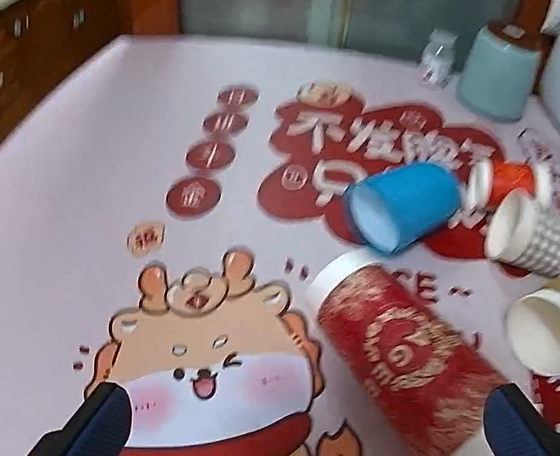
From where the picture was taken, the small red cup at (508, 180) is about 38.9 cm away.
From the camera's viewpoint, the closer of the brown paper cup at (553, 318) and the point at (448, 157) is the brown paper cup at (553, 318).
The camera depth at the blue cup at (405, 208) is 35.2 cm.
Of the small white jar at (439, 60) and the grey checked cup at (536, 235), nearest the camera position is the grey checked cup.
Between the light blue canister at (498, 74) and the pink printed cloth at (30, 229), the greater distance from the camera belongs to the light blue canister.
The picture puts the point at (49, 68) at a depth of 149.4 cm.
